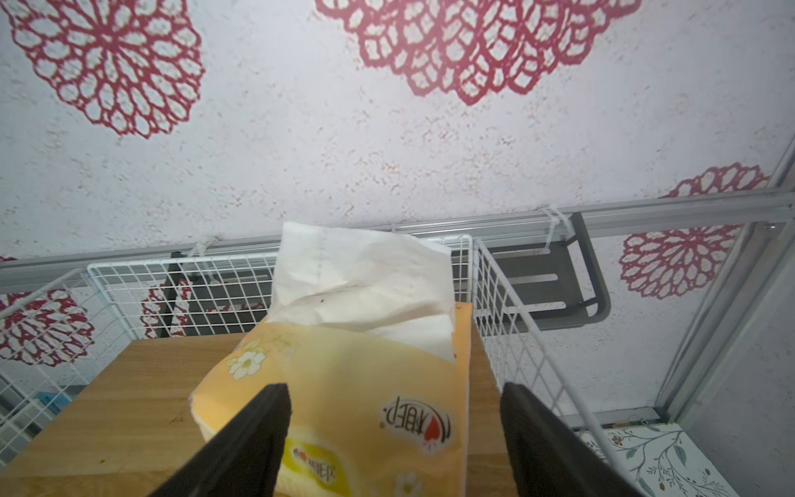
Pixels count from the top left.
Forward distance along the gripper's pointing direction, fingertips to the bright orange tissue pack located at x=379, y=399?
0.5 in
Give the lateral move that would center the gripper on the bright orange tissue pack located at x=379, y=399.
0.3 in to the left
